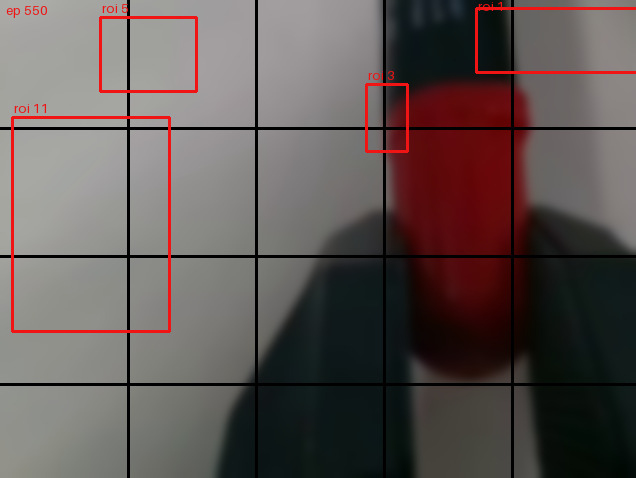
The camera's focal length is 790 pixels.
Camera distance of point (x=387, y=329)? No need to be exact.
roughly 7 cm

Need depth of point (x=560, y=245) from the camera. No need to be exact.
roughly 8 cm

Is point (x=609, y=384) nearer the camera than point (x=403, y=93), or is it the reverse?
point (x=609, y=384)

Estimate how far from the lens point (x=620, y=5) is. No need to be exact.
roughly 13 cm

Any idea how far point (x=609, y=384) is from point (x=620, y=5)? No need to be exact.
roughly 9 cm

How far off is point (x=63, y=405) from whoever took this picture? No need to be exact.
roughly 11 cm

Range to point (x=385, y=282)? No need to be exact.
roughly 8 cm

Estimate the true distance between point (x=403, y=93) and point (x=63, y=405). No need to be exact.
roughly 6 cm

